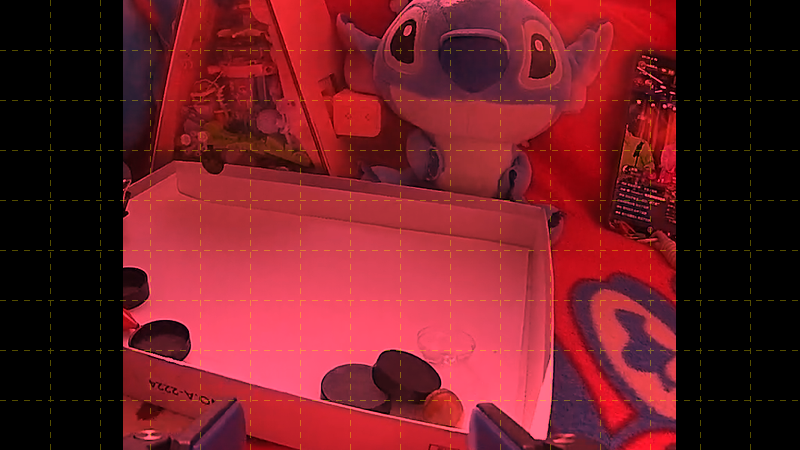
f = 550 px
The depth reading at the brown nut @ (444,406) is 9.0 inches.
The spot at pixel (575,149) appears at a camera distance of 18.4 inches.
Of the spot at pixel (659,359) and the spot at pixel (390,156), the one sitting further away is the spot at pixel (390,156).
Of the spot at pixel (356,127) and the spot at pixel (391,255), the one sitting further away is the spot at pixel (356,127).
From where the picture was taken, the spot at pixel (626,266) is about 15.4 inches away.
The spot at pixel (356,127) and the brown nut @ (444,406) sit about 10.4 inches from each other.
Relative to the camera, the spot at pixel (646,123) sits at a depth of 17.4 inches.
